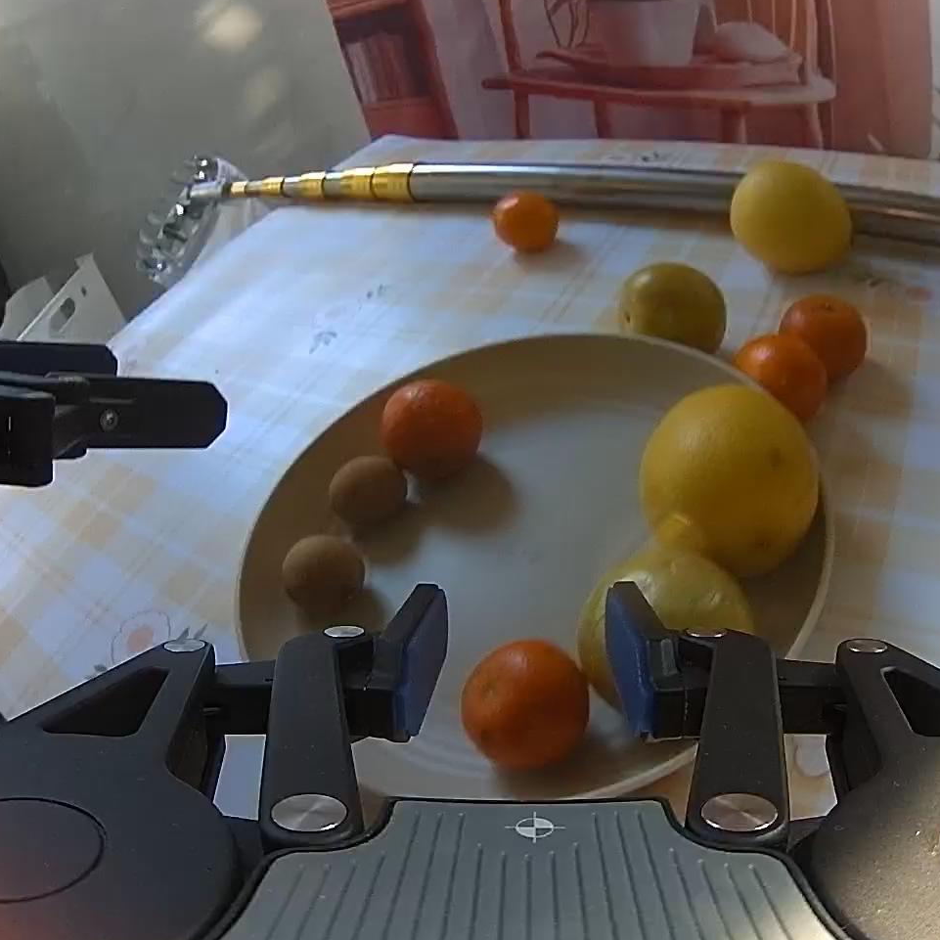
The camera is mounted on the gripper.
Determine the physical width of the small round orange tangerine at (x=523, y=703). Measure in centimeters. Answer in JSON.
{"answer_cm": 3.2}
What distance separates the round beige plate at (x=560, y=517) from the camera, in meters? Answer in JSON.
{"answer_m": 0.257}
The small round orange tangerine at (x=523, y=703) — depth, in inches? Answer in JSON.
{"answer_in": 6.6}
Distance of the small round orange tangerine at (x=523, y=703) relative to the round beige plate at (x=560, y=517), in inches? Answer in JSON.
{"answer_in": 3.8}
